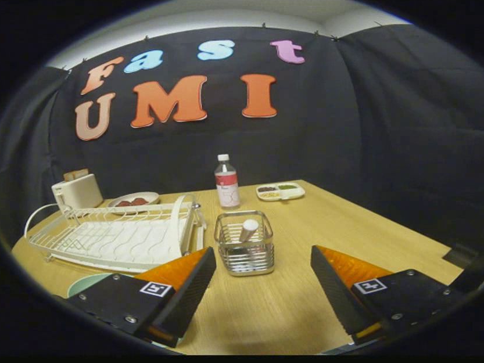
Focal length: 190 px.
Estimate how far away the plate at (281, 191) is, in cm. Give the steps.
True span ~ 15.9 cm
Opposite edges: (256, 193), (303, 189)
Span in the image = sqrt((303 - 256)**2 + (193 - 189)**2) = 47 px
Distance = focal length * true span / span in the image = 190 * 15.9 / 47 = 64.3 cm
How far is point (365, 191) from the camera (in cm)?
85.5
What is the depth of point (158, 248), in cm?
32.1
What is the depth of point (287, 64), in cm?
69.5
